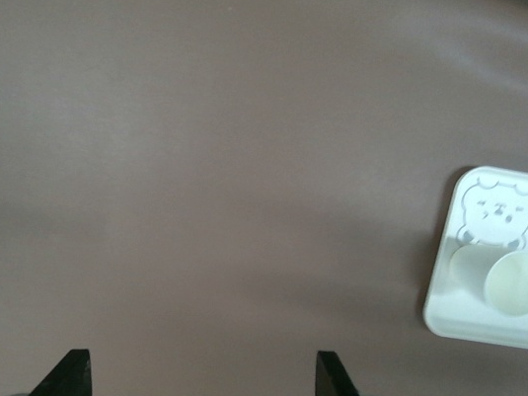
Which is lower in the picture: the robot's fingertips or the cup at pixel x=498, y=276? the robot's fingertips
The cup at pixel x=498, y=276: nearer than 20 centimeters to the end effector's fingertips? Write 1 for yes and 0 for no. 0
